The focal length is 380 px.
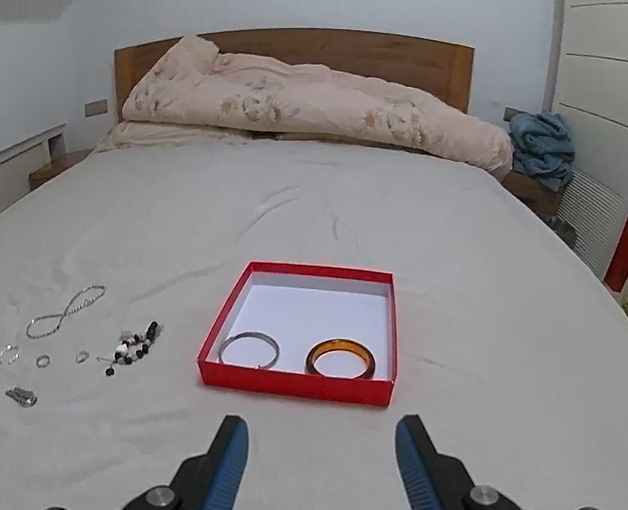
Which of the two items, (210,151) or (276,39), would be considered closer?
(210,151)

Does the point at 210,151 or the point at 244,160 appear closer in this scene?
the point at 244,160

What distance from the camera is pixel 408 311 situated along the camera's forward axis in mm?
513

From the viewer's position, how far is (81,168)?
4.237 ft

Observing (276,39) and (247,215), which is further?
(276,39)

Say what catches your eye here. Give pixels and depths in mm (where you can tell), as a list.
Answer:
- red box (303, 329): 467 mm
- bead bracelet (133, 349)
- amber bangle (341, 360)
- rolled quilt (315, 101): 1415 mm
- silver chain (64, 312)
- silver bangle (250, 350)

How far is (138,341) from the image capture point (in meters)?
0.434

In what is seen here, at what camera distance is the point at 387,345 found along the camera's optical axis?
0.437m

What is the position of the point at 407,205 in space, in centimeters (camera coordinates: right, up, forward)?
(22.4, 12.4, 90.3)

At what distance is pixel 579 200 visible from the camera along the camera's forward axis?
145.7cm

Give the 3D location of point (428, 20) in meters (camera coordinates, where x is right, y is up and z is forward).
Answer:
(0.546, 1.206, 1.577)

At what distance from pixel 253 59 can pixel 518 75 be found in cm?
134.8

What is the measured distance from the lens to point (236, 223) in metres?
0.764

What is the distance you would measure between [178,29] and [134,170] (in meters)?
1.045

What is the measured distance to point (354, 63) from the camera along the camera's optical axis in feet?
5.554

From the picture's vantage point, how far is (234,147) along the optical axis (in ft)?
4.627

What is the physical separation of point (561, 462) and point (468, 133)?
1324mm

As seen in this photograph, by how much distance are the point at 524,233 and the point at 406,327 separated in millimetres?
546
